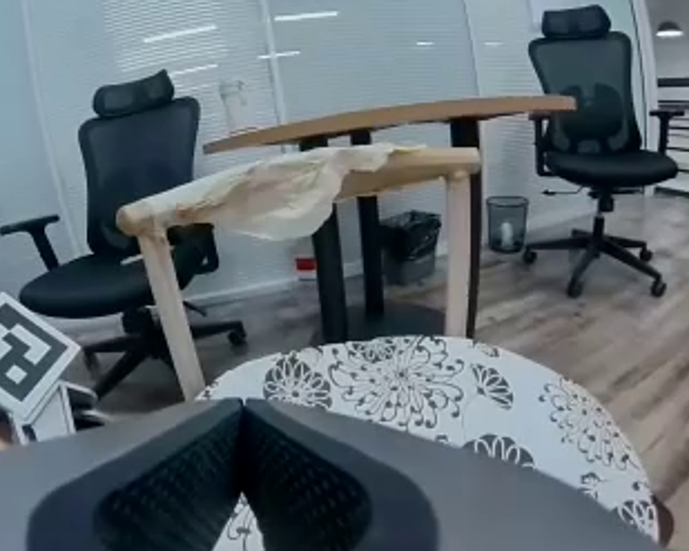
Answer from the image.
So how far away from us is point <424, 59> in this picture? roughly 1482 millimetres
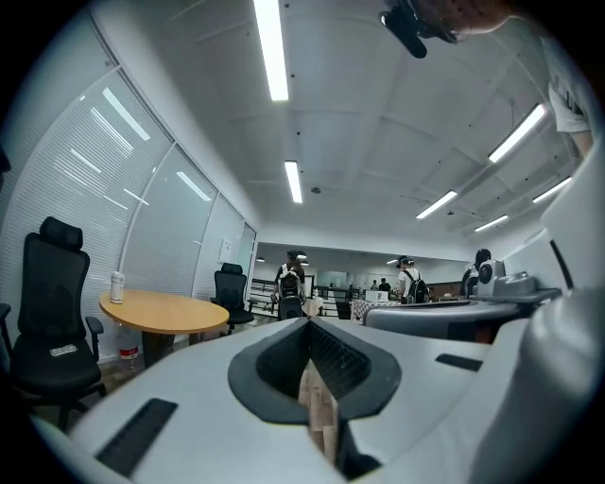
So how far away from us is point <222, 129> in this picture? roughly 1805 millimetres
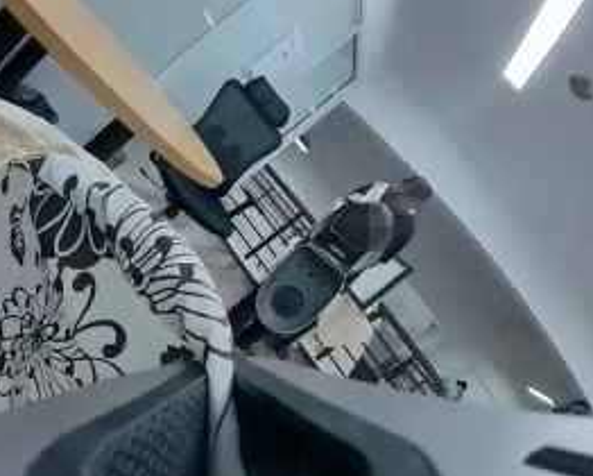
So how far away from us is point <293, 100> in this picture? roughly 2969 millimetres
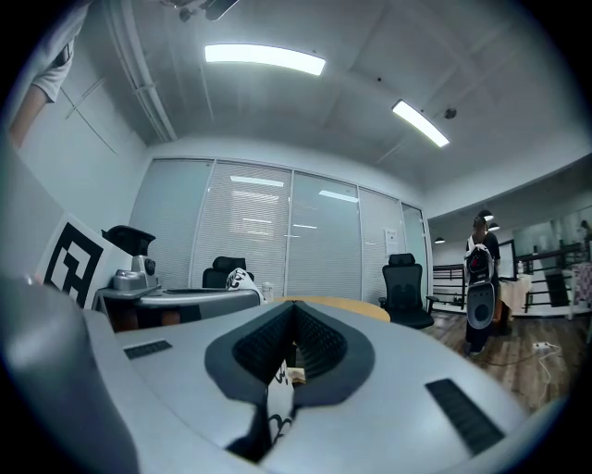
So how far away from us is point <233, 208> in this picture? roughly 1559 millimetres
